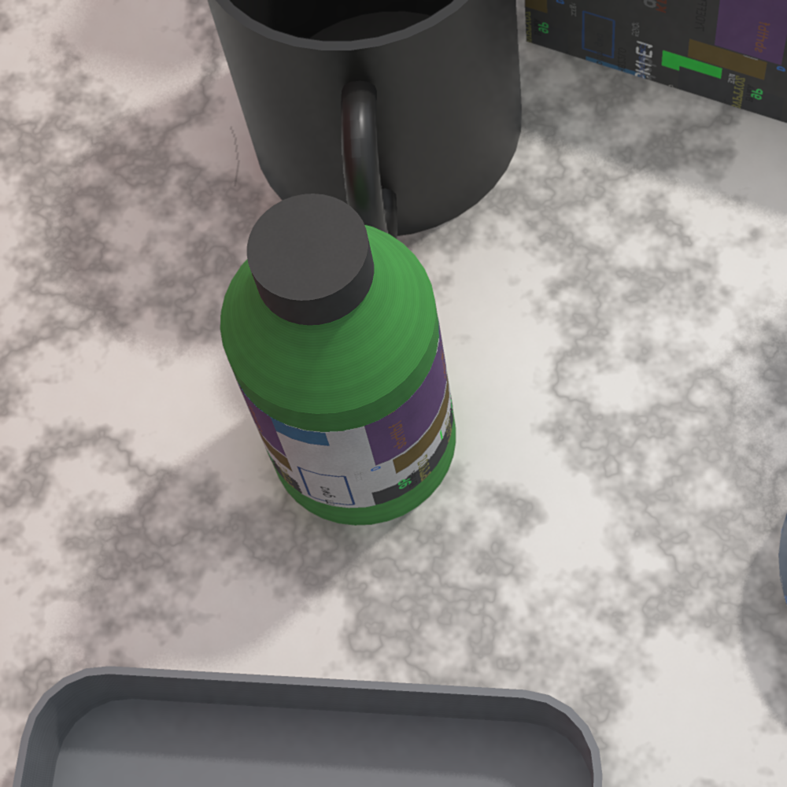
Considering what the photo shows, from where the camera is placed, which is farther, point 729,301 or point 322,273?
point 729,301

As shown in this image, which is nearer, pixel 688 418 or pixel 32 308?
pixel 688 418

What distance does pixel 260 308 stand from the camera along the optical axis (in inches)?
16.46

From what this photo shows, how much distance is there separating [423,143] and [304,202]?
95 millimetres

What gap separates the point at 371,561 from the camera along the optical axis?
1.616ft

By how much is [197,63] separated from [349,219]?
194 mm

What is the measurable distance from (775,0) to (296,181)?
0.511 feet

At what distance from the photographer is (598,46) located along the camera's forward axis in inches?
21.65

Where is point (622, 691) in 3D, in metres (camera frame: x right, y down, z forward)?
(0.065, 0.084, 0.469)

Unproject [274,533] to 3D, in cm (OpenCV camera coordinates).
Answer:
(-3.6, 4.2, 49.9)

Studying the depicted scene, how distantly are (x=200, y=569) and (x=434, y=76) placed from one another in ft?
0.528

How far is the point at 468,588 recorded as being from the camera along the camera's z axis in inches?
19.13

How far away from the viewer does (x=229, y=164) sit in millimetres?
558

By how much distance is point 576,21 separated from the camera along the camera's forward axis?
54.4 cm

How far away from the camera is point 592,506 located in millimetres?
493

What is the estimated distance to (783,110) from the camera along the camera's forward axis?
53.6cm

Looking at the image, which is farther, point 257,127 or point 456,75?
point 257,127
